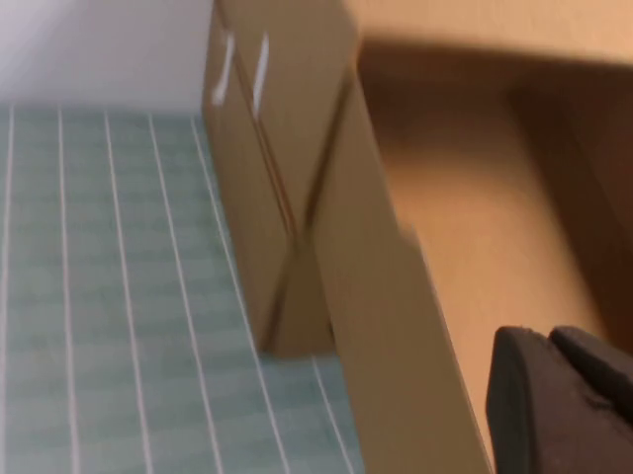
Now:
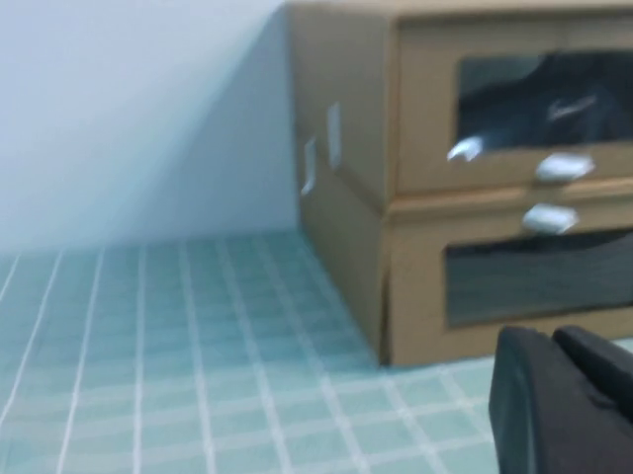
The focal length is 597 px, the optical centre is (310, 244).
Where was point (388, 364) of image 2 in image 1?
[268, 348]
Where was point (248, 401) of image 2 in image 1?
[120, 385]
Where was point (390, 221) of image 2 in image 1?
[294, 245]
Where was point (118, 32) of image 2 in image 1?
out of view
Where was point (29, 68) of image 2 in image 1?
out of view
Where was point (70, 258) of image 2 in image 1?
out of view
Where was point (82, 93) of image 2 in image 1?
out of view
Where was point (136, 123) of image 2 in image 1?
out of view
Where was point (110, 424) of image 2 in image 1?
out of view
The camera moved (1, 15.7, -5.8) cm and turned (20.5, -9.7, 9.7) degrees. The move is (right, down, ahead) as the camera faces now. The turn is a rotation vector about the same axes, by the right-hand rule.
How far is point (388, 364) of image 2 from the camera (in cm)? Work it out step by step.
Same point in image 1: (268, 348)
Lens distortion: small
With the camera's turn undone = (268, 348) rotated by (-20.5, 9.7, -9.7) degrees = (412, 592)
Parallax in y = 592 − 364 = 228 px
Pixels from centre = 592 − 244 = 348 px
Depth = (focal length × move down − pixels from centre × move ahead) / parallax = (597 × 15.7 − 348 × (-5.8)) / 228 = (9372.9 − (-2018.4)) / 228 = 11391.3 / 228 = 50.0 cm
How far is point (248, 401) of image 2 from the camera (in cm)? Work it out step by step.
Same point in image 1: (120, 385)
Lens distortion: small
With the camera's turn undone = (120, 385) rotated by (-20.5, 9.7, -9.7) degrees = (253, 659)
Parallax in y = 659 − 401 = 258 px
Pixels from centre = 659 − 244 = 415 px
Depth = (focal length × move down − pixels from centre × move ahead) / parallax = (597 × 15.7 − 415 × (-5.8)) / 258 = (9372.9 − (-2407)) / 258 = 11779.9 / 258 = 45.7 cm
